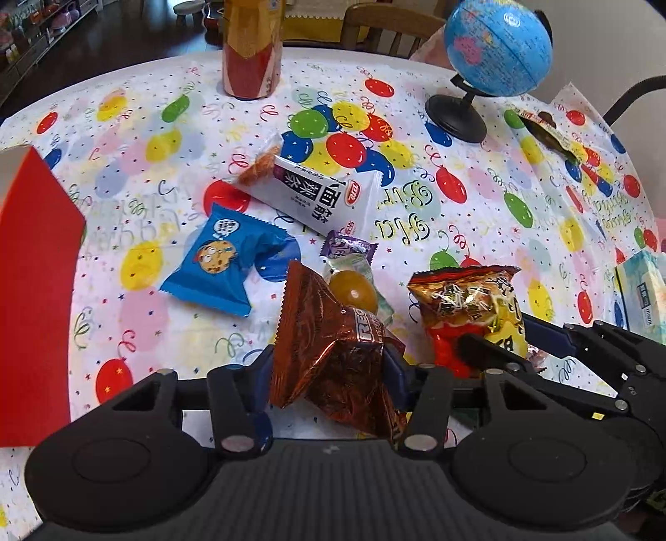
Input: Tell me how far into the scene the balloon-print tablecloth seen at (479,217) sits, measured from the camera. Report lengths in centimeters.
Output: 30.6cm.
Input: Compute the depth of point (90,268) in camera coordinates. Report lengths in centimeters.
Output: 21.2cm.
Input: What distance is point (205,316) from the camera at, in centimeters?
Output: 21.8cm.
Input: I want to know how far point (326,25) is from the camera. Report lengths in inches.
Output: 53.1in.
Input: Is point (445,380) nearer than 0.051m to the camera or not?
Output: No.
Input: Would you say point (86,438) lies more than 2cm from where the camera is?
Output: Yes.
